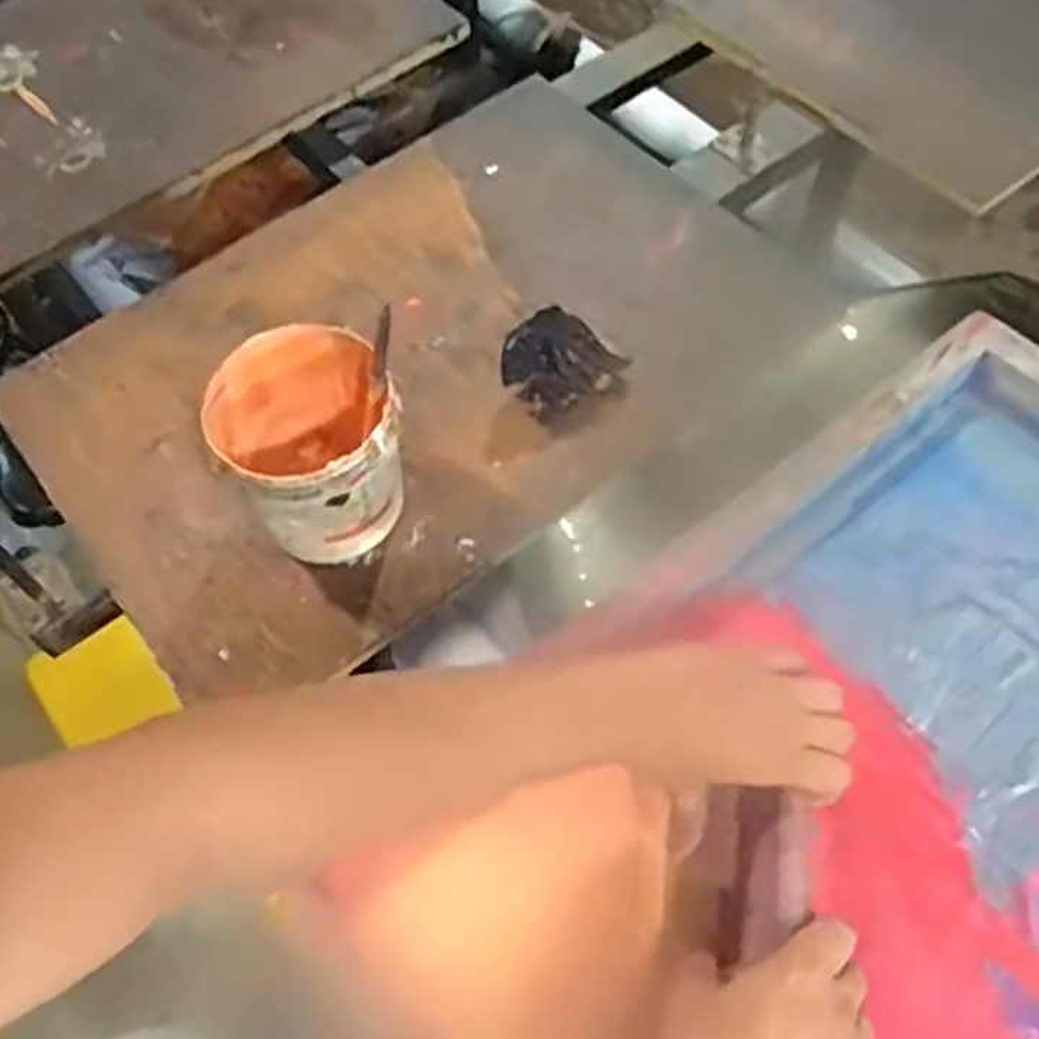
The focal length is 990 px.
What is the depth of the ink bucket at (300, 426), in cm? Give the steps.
Edges: (304, 323), (305, 563)
Real size: about 16.5 cm
Size in pixels = sqrt((305 - 304)^2 + (563 - 323)^2) = 240 px
Depth = focal length * real size / size in pixels = 990 * 16.5 / 240 = 68.1 cm
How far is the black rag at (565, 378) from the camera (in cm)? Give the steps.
Edges: (518, 324), (602, 407)
Real size: about 9.0 cm
Size in pixels = sqrt((602 - 518)^2 + (407 - 324)^2) = 118 px
Depth = focal length * real size / size in pixels = 990 * 9.0 / 118 = 75.5 cm
